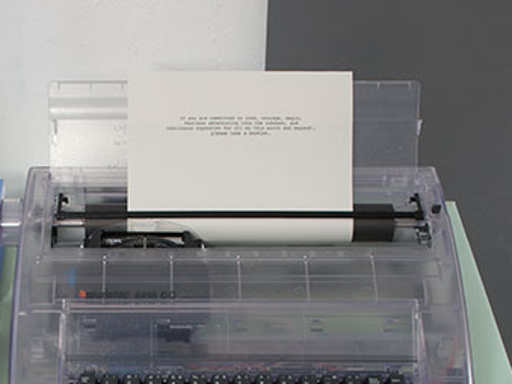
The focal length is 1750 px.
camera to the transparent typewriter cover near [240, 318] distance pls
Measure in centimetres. 152.6 centimetres
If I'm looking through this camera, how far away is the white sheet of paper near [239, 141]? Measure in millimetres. 1539 millimetres
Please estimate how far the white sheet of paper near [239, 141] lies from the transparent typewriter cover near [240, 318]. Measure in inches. 6.2 inches
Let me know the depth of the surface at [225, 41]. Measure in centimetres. 169.8 centimetres
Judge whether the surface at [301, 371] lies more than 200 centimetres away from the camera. no
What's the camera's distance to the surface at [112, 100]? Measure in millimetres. 1606 millimetres
